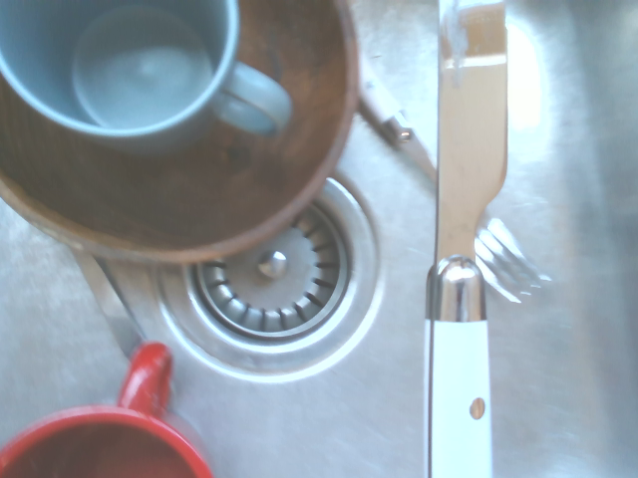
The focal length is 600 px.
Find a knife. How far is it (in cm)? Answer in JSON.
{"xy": [125, 329], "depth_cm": 30.4}
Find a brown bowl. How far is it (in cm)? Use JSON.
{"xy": [202, 203], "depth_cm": 29.8}
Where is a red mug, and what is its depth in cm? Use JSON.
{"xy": [125, 440], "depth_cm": 29.9}
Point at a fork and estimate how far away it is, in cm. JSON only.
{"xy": [510, 273], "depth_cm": 32.6}
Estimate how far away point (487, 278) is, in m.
0.324
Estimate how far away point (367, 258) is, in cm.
32.1
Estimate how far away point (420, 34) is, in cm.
33.1
